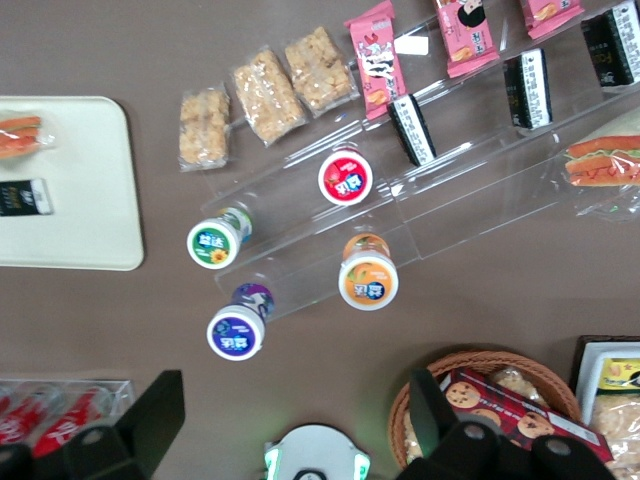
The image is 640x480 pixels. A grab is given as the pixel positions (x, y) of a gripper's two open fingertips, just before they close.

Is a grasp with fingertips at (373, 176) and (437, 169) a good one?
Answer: No

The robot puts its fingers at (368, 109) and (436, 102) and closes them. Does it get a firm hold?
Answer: Yes

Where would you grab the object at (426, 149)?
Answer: [[388, 142], [432, 120]]

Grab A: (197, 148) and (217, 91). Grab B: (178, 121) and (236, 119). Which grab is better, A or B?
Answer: B

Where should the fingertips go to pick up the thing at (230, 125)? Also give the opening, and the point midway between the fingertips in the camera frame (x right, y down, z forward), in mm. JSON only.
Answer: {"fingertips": [[177, 129], [237, 127]], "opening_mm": 86, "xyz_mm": [-162, -155, 531]}

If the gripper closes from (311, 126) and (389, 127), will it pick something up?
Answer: No

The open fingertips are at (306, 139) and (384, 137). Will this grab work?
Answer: No

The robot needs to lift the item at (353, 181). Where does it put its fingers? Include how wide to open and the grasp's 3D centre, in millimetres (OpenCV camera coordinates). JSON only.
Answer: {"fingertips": [[312, 166], [380, 183]], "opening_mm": 75, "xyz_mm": [24, -71, 419]}

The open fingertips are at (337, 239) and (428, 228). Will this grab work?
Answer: No

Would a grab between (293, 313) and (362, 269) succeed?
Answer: No

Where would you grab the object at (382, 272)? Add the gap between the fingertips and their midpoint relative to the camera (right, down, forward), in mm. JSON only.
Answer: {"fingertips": [[330, 273], [405, 269]], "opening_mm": 74, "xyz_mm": [43, 31, 383]}

